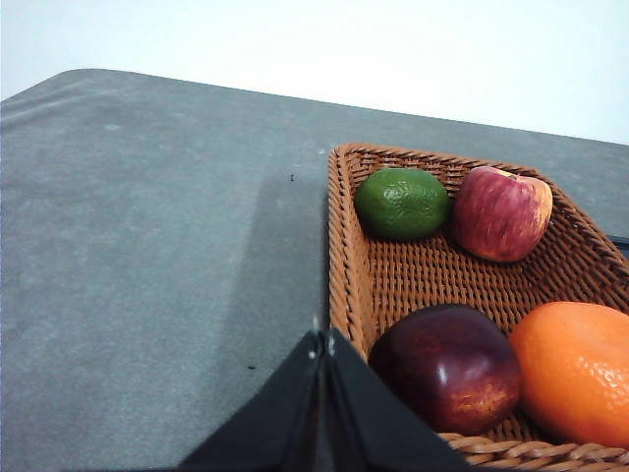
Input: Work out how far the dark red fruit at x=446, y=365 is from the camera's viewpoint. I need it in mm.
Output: 190 millimetres.
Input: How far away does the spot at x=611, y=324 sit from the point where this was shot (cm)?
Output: 22.2 centimetres.
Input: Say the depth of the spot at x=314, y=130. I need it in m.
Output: 0.597 metres.
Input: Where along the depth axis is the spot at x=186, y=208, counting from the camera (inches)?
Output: 15.2 inches.
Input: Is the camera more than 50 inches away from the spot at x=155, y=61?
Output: No.
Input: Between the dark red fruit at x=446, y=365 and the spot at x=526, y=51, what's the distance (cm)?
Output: 62.6 centimetres.
